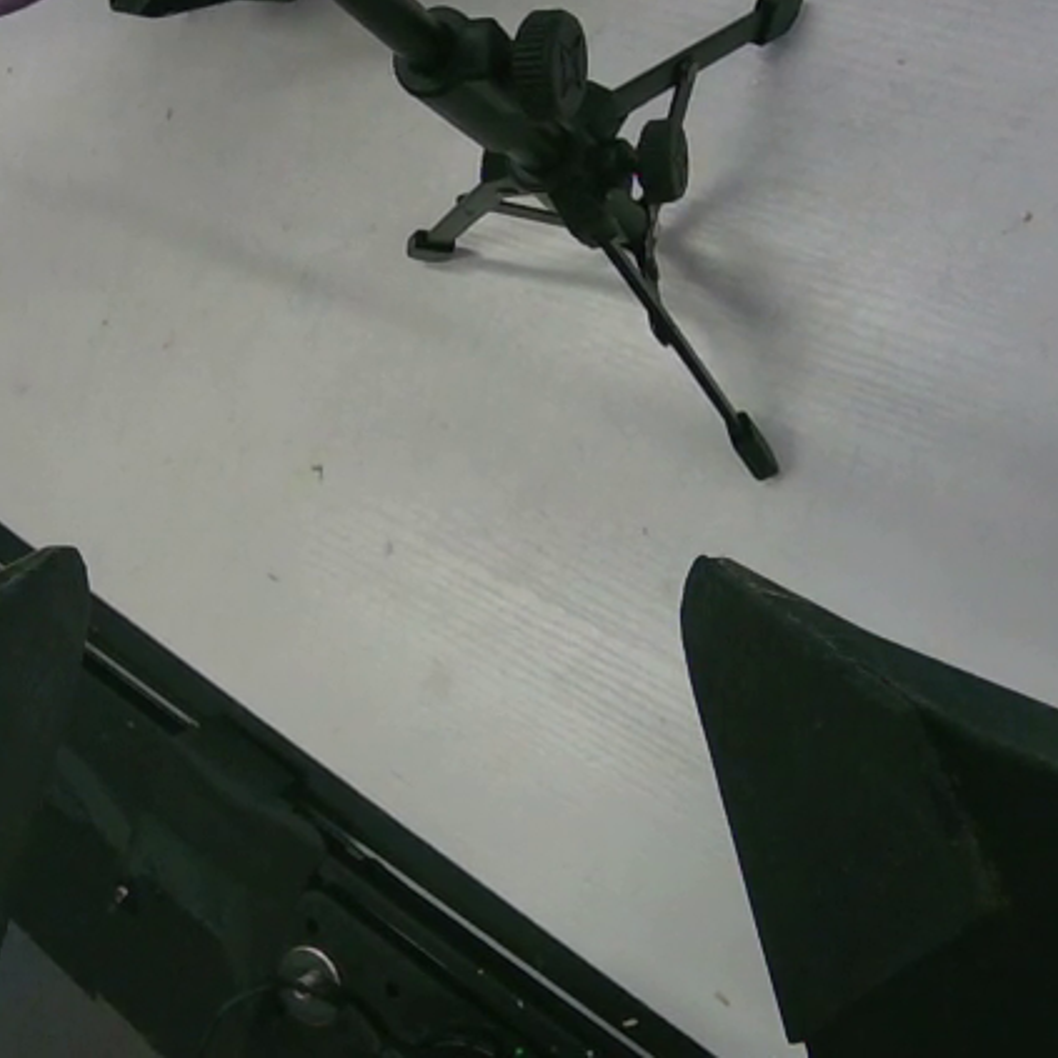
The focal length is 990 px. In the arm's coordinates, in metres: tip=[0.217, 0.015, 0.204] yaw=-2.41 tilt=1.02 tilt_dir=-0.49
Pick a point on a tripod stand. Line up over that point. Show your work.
Tripod stand: at (516, 93)
Going straight down, the gripper lands at: (691, 544)
Offset right in the image ≈ 0.000 m
Offset up in the image ≈ 0.096 m
Image right, in the arm's axes = (cos(yaw), sin(yaw)) = (cos(-2.41), sin(-2.41)) = (-0.744, -0.668)
Image up, in the arm's axes = (-sin(yaw), cos(yaw)) = (0.668, -0.744)
Move = offset right × image right + offset up × image up = 0.000 × (-0.744, -0.668) + 0.096 × (0.668, -0.744) = (0.064, -0.071) m
Goal = tip + move = (0.217, 0.015) + (0.064, -0.071) = (0.281, -0.056) m
Distance to move = √(0.064² + (-0.071)²) = 0.096 m
Lined up already (within 0.02 m)? 0.096 ≥ 0.02, so no
